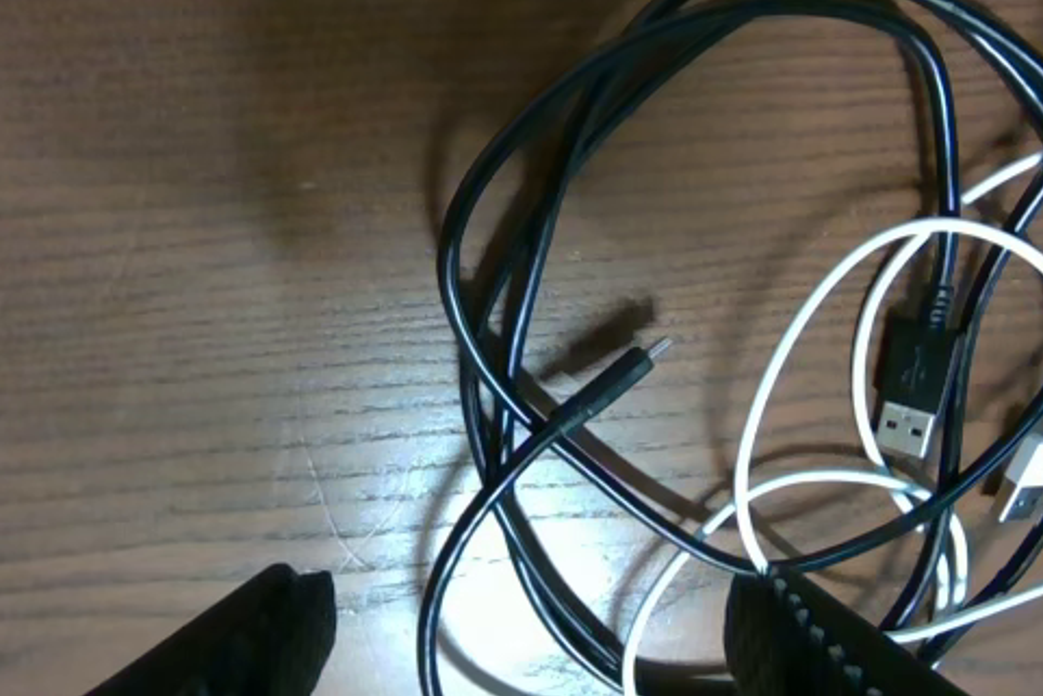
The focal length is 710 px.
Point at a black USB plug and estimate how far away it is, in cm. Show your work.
Location: (922, 345)
Edge pixels: (895, 451), (925, 325)
Size in the image = √((925 - 895)² + (451 - 325)²) = 130 px
True size ≈ 3.4 cm
Depth = focal length · true size / size in the image = 710 · 3.4 / 130 = 18.6 cm
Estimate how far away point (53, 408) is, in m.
0.151
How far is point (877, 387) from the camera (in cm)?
18.2
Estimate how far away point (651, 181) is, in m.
0.157
